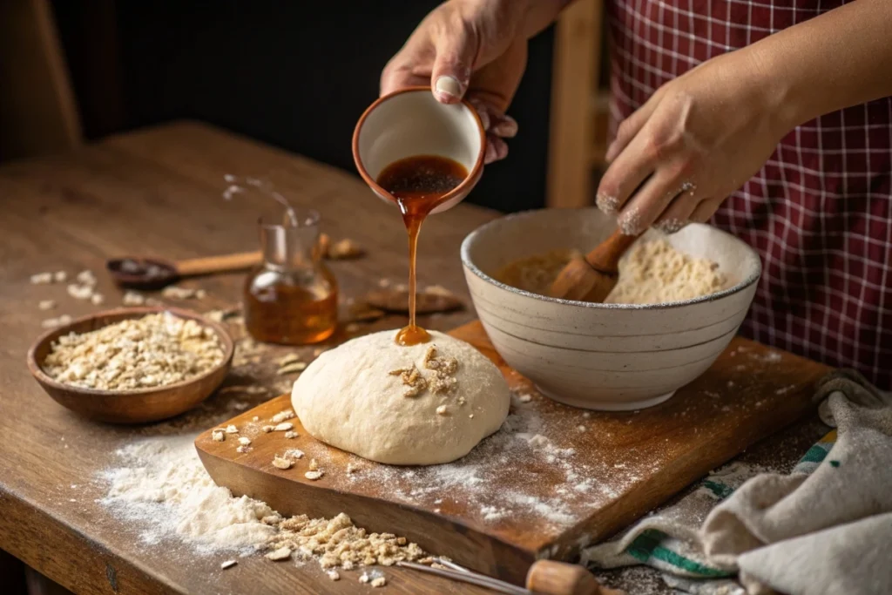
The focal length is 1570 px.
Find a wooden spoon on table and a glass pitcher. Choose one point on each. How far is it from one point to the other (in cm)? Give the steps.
Wooden spoon on table: at (175, 268), depth ≈ 158.3 cm
Glass pitcher: at (291, 284), depth ≈ 144.4 cm
Difference across the image ≈ 13.1 cm
Depth difference = 158.3 − 144.4 = 13.9 cm
Distance = √(difference across the image² + depth difference²) = √(13.1² + 13.9²) = 19.1 cm
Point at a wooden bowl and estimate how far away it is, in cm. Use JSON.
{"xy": [133, 398], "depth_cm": 126.3}
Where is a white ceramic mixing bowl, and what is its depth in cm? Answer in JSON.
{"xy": [603, 332], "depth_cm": 121.6}
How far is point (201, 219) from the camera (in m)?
1.754
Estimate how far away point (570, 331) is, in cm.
122.3
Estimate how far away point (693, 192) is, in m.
1.252
